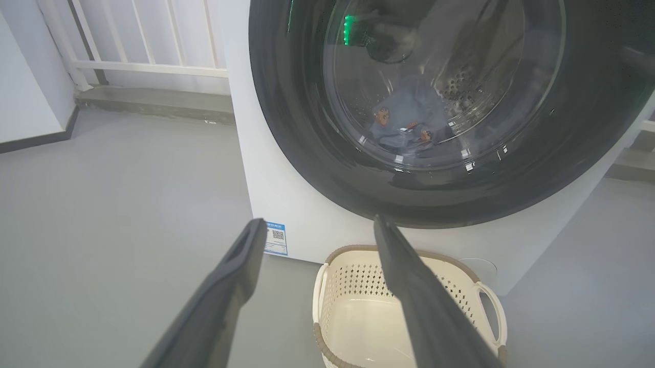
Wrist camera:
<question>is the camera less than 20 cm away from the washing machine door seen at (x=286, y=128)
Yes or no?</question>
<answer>no</answer>
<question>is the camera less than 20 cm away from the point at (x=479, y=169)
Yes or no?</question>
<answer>no</answer>
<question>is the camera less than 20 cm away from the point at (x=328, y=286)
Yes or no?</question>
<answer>no</answer>
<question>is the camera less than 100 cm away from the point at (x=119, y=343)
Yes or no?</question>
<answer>yes</answer>
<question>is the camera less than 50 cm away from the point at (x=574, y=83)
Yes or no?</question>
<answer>yes</answer>
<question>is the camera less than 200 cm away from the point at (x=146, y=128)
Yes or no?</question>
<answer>yes</answer>
